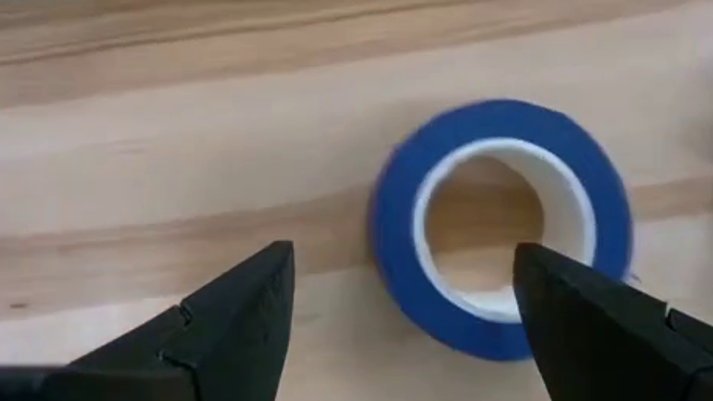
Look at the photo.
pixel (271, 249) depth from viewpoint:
9.9 cm
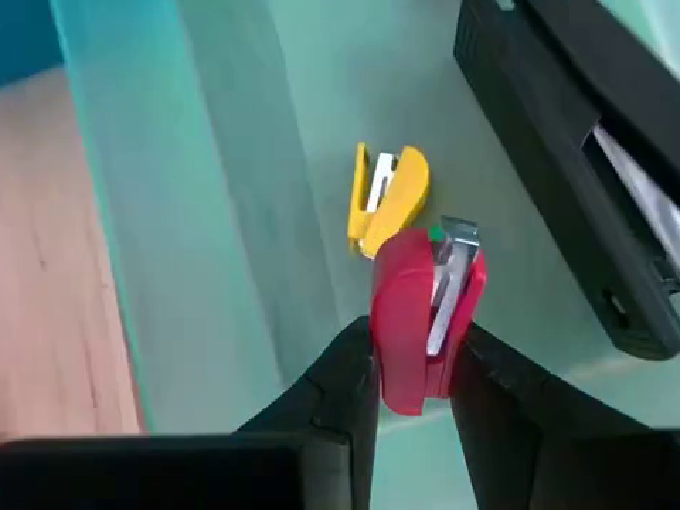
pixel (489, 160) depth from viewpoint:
16.6 cm
